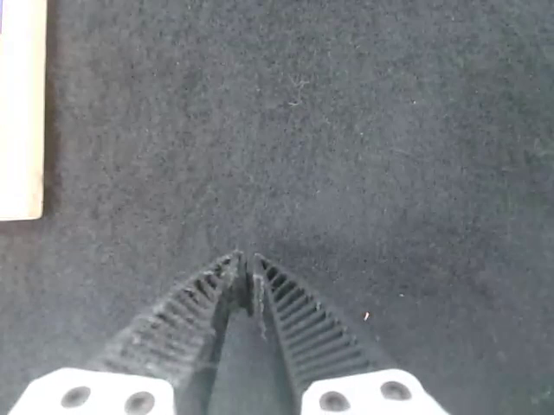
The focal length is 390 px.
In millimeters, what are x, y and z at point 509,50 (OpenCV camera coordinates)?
(92, -59, 153)

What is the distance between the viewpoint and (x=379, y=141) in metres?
0.151

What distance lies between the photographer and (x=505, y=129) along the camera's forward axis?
0.152 meters

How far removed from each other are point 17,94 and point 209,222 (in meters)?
0.086

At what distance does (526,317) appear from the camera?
0.487 feet

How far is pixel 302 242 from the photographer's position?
0.148 m

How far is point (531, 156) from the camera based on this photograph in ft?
0.497

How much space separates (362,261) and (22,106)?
14.0cm

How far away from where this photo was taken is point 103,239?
0.483 ft

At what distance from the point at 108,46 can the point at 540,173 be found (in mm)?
172

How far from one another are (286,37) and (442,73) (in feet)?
0.202

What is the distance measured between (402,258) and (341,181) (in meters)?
0.037

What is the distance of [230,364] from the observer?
0.476ft

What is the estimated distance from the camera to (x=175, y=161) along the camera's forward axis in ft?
0.489

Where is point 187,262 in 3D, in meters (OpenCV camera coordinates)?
(-0.032, 0.023, 0.147)

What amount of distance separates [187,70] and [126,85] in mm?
24

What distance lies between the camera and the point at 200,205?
0.148 meters

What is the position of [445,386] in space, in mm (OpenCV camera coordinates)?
(64, 69, 146)
